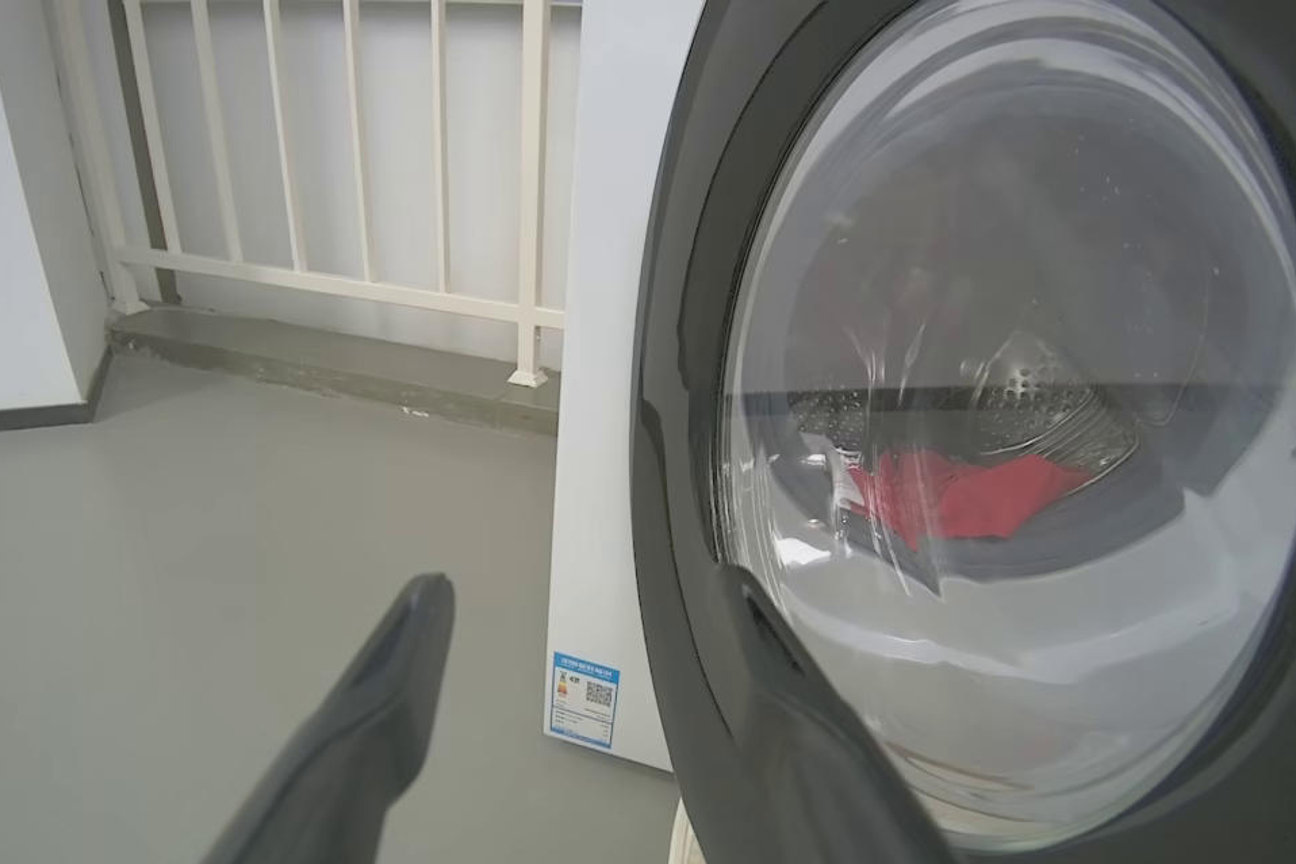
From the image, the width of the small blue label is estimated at sixty-three millimetres.
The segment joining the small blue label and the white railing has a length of nine hundred sixty-five millimetres.
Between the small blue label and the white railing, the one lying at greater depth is the white railing.
